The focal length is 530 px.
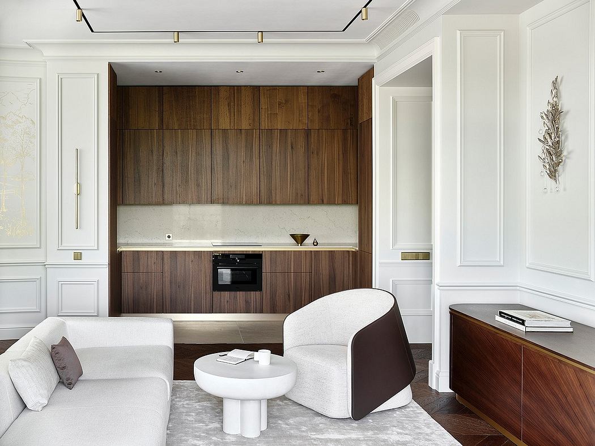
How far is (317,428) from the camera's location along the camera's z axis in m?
3.06

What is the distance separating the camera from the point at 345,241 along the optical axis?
670 centimetres

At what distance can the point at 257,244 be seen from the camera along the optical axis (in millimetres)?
6473

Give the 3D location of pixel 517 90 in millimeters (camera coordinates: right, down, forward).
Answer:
(1572, -945, 3783)

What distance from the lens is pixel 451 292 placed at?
381cm

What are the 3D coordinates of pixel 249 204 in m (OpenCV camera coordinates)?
(-0.60, -0.23, 6.61)

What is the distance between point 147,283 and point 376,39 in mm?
3560

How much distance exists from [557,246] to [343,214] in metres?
3.48

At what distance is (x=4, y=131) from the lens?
527 cm

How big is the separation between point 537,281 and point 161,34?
3705 mm

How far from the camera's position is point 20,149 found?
5.29 meters

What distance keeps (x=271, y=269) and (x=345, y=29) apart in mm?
2754

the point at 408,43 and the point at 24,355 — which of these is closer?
the point at 24,355

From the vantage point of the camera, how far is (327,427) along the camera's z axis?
10.1ft

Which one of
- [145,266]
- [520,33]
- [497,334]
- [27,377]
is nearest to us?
[27,377]

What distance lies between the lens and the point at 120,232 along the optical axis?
656cm

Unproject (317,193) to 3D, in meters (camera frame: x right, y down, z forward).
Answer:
(0.24, -0.35, 6.30)

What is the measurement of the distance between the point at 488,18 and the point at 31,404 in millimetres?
3678

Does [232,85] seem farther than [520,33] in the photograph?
Yes

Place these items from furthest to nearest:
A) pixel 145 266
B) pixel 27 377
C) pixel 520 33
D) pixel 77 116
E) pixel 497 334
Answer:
pixel 145 266, pixel 77 116, pixel 520 33, pixel 497 334, pixel 27 377

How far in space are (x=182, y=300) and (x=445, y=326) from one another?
10.6ft

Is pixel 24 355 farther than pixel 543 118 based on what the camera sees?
No

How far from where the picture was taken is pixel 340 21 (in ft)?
14.6
